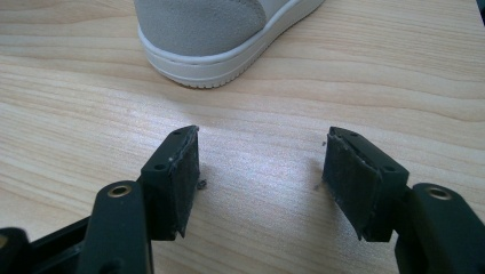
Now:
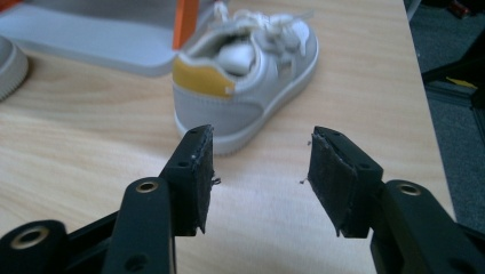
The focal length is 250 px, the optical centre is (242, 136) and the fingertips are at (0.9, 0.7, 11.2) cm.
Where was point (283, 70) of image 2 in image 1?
out of view
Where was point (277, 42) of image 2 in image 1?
out of view
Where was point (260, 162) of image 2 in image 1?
[260, 99]
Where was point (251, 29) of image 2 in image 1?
out of view
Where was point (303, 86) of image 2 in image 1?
[318, 3]
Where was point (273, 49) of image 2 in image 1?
out of view
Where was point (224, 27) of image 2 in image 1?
out of view
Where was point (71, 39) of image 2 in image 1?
out of view
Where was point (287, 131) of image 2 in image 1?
[296, 59]
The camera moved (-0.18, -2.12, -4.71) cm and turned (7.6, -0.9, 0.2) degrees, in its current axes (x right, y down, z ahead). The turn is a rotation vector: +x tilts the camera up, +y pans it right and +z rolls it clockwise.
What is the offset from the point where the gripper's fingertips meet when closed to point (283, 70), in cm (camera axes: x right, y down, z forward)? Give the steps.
Same point in image 1: out of view, so can't triangulate
Depth ~ 17.8 cm
Right of the camera = (x - centre x) * depth / focal length = (283 - 242) * 17.8 / 250 = 2.9 cm
Down from the camera = (y - centre y) * depth / focal length = (70 - 136) * 17.8 / 250 = -4.7 cm
Offset = (right, down, depth) - fingertips = (2.9, -4.7, 17.8) - (0.9, 0.7, 11.2) = (2.0, -5.4, 6.6) cm
Between the fingers? no
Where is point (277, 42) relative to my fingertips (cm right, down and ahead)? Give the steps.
Same point in image 1: out of view, so can't triangulate
Depth ~ 17.0 cm
Right of the camera = (x - centre x) * depth / focal length = (277 - 242) * 17.0 / 250 = 2.4 cm
Down from the camera = (y - centre y) * depth / focal length = (42 - 136) * 17.0 / 250 = -6.4 cm
Offset = (right, down, depth) - fingertips = (2.4, -6.4, 17.0) - (0.9, 0.7, 11.2) = (1.5, -7.1, 5.8) cm
Between the fingers? no
